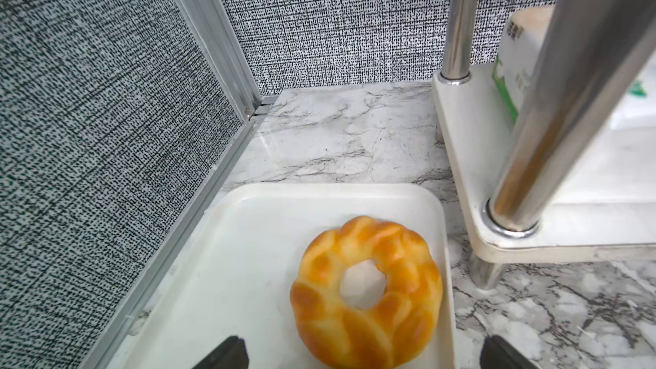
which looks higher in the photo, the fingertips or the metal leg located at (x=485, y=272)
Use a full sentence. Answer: The metal leg located at (x=485, y=272) is higher in the photo.
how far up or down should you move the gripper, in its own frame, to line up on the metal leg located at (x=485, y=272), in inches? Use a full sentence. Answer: The TCP, moving up or down in the gripper's frame to center on the metal leg located at (x=485, y=272), needs to go 0.9 in down.
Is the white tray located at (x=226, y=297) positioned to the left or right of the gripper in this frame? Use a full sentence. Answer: Horizontally, the white tray located at (x=226, y=297) is offset from the gripper to the left.
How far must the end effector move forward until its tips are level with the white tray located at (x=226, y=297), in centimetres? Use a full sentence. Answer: The approach-axis offset between the TCP and the white tray located at (x=226, y=297) is 8.4 cm.
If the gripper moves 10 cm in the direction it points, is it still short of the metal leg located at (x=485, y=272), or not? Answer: No
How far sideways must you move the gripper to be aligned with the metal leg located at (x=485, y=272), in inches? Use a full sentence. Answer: The lateral shift required before the jaws line up with the metal leg located at (x=485, y=272) is 3.3 in right.
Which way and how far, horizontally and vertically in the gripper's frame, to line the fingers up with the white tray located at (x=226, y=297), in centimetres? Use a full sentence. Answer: To line the gripper up with the white tray located at (x=226, y=297) in its own frame, it should move 10.5 cm left and 6.2 cm down.
